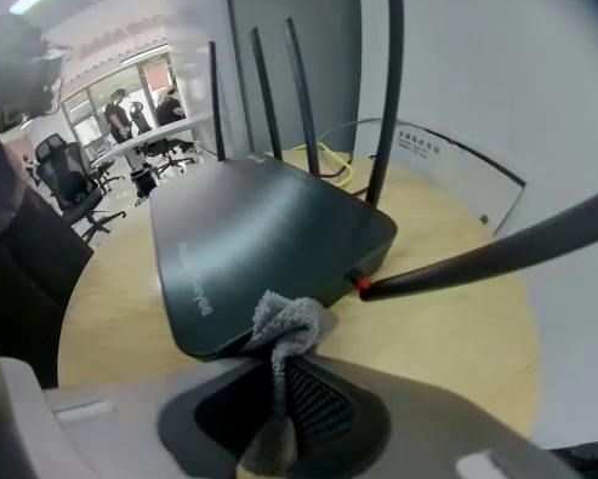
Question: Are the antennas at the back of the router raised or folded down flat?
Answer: The antennas at the back are raised.

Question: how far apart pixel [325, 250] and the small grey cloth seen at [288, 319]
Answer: 2.0 inches

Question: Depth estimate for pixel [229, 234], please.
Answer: 5.1 inches

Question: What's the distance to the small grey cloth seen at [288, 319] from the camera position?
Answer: 3.8 inches

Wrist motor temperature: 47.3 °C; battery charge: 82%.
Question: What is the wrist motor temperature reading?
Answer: The wrist motor temperature reads 47.3 °C.

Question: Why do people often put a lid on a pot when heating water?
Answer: A lid keeps the heat in, so the water boils sooner.

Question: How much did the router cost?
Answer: Can't tell from the photo.

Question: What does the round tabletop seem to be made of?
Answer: Wood, or something wood-look.

